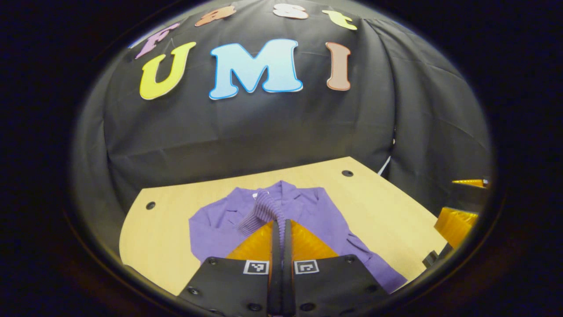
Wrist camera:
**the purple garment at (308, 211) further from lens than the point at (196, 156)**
Nope

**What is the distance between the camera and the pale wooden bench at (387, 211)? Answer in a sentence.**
In camera coordinates, the pale wooden bench at (387, 211) has a depth of 0.370 m.

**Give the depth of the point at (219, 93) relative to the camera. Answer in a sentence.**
The depth of the point at (219, 93) is 0.492 m.

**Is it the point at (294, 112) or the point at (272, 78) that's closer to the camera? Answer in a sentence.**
Between the point at (294, 112) and the point at (272, 78), the lens is nearest to the point at (272, 78).

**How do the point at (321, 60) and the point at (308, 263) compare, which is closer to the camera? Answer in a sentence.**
Between the point at (321, 60) and the point at (308, 263), the one more in the foreground is the point at (308, 263).

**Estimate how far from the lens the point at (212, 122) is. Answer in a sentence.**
The image puts the point at (212, 122) at a depth of 0.542 m.

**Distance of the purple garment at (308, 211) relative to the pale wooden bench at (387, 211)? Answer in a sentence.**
The segment joining the pale wooden bench at (387, 211) and the purple garment at (308, 211) has a length of 0.305 m.

